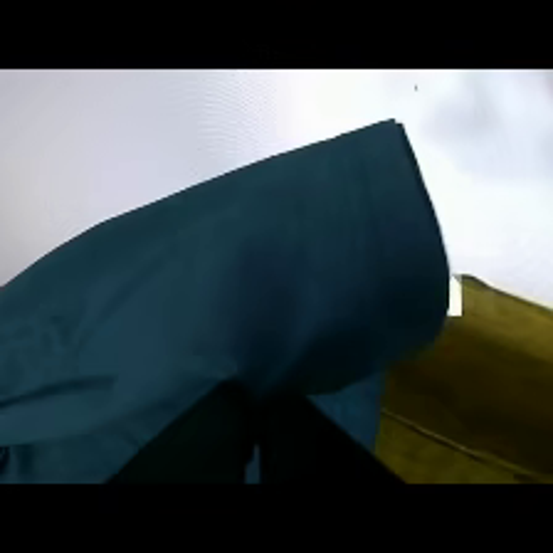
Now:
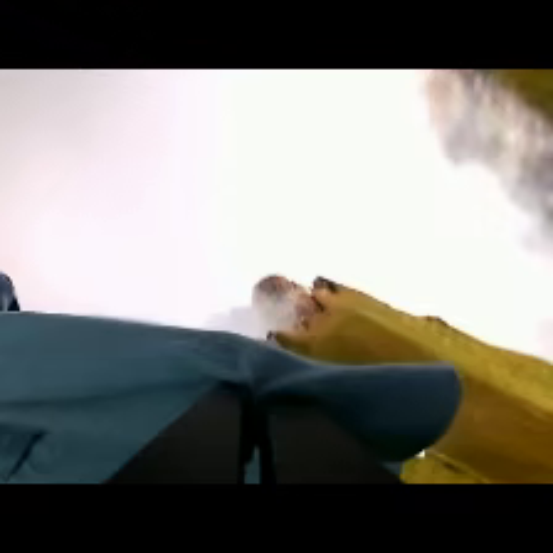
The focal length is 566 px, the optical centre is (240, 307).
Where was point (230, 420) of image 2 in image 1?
on the gripper
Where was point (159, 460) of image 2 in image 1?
on the gripper
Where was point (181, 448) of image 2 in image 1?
on the gripper
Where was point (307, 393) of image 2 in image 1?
moved
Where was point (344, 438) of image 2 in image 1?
on the gripper
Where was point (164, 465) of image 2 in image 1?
on the gripper
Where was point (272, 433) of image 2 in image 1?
on the gripper
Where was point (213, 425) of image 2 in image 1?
on the gripper
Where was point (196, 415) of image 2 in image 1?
on the gripper
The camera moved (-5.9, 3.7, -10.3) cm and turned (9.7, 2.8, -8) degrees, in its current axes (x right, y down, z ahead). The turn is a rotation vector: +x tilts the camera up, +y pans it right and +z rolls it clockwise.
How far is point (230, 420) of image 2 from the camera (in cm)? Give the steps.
Same point in image 1: it moves with the camera, so can't triangulate
Depth ≈ 12.5 cm
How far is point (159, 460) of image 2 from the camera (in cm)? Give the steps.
Same point in image 1: it moves with the camera, so can't triangulate
Depth ≈ 10.6 cm
